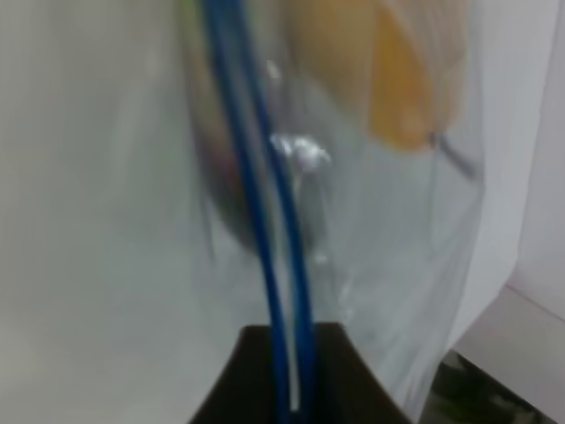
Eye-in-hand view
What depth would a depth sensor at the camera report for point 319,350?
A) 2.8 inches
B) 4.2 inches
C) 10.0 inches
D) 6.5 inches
B
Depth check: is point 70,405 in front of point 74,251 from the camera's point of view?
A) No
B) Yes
A
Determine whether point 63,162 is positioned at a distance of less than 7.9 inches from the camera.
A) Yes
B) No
A
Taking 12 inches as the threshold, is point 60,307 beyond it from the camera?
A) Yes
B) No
B
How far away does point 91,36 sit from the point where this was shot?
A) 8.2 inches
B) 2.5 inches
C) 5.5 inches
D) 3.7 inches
C
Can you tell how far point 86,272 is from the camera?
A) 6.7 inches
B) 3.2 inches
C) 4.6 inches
A
